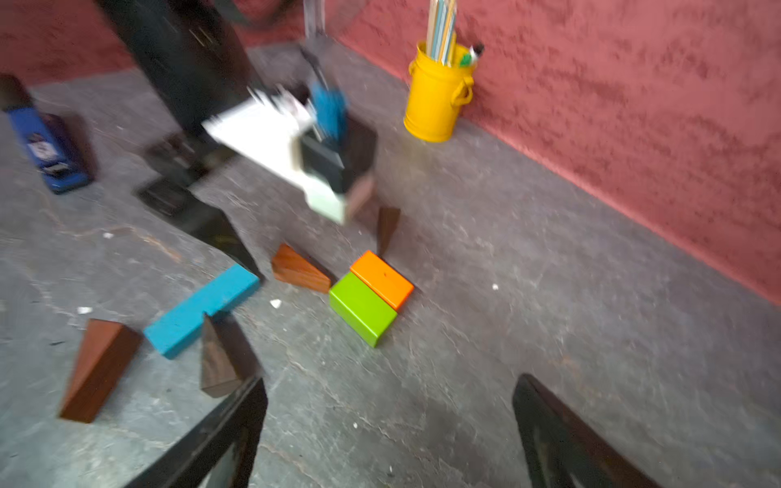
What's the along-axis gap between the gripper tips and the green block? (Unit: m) 0.132
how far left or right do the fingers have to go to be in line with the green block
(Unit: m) left by 0.021
